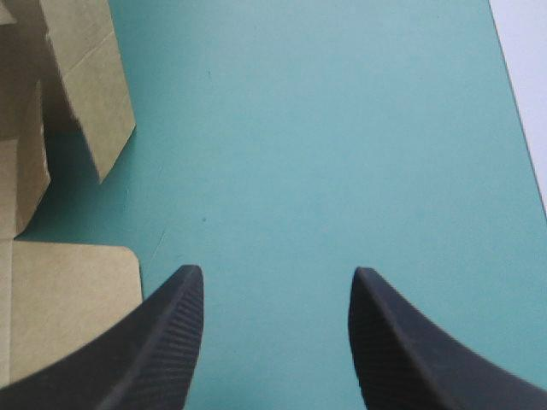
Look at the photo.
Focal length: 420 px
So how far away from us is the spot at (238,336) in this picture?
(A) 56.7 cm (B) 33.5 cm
(B)
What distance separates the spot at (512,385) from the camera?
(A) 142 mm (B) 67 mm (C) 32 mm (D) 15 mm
(B)
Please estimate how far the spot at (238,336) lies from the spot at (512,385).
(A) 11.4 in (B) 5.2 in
(A)
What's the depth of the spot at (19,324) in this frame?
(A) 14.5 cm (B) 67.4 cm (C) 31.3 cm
(C)
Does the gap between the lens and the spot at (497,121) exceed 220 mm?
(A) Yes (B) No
(A)
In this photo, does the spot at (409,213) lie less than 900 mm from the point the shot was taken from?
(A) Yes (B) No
(A)
